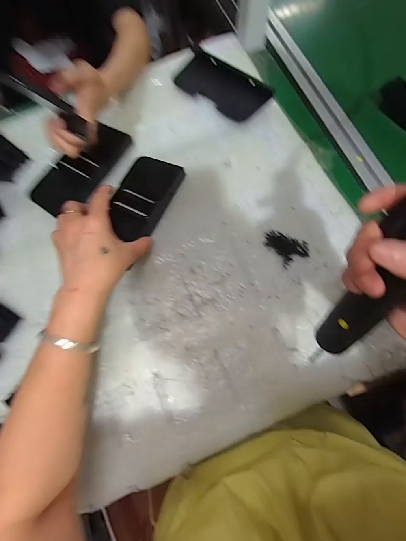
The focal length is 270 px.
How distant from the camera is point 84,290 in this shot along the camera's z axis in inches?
10.59

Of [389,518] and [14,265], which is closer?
[389,518]

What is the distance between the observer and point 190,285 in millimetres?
359

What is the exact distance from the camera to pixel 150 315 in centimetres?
34.9

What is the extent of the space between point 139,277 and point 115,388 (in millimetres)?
138

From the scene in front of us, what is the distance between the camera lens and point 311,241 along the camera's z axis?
36.7cm

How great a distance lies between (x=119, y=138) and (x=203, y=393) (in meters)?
0.384

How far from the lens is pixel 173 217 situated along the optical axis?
38.8 centimetres

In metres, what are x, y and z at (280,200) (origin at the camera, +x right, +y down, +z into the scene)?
(0.112, -0.100, 0.391)

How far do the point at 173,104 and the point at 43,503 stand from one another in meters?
0.517

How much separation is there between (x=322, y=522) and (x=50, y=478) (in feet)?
0.700

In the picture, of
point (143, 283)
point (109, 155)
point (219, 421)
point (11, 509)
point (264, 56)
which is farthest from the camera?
point (264, 56)

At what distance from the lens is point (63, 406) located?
9.92 inches

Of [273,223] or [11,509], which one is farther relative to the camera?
[273,223]

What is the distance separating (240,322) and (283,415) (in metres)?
0.113

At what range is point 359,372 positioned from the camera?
321 millimetres

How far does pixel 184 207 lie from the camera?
393mm

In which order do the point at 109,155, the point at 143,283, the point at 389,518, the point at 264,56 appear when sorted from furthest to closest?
the point at 264,56 > the point at 109,155 > the point at 143,283 > the point at 389,518

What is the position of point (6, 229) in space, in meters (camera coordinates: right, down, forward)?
(-0.280, -0.059, 0.388)

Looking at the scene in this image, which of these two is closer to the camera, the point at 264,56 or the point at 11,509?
the point at 11,509

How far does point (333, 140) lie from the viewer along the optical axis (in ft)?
1.394

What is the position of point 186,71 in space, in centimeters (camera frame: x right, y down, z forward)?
(-2.7, -33.4, 45.7)

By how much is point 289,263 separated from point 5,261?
386 millimetres
